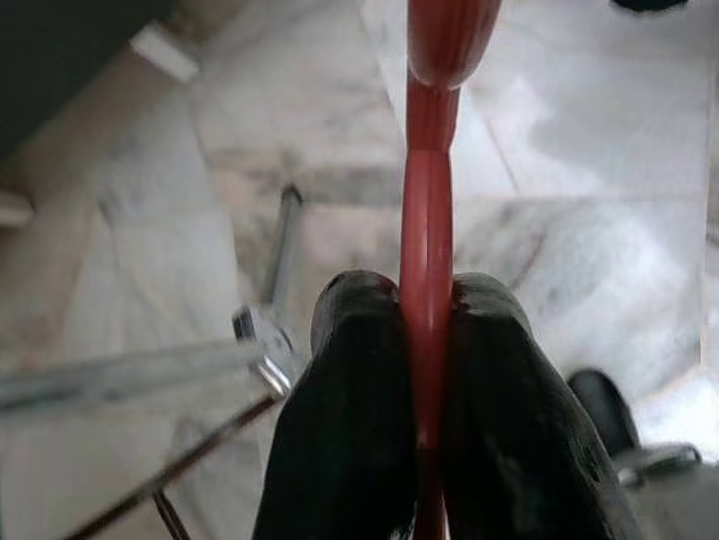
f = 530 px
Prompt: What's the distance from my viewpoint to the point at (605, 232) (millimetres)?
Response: 627 millimetres

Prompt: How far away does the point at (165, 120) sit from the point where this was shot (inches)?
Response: 33.5 inches

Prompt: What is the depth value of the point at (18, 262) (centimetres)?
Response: 90.6 centimetres

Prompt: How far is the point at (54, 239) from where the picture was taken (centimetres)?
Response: 88.9 centimetres

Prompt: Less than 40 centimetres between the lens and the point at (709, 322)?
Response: No

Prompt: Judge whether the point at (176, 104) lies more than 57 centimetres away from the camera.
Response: Yes

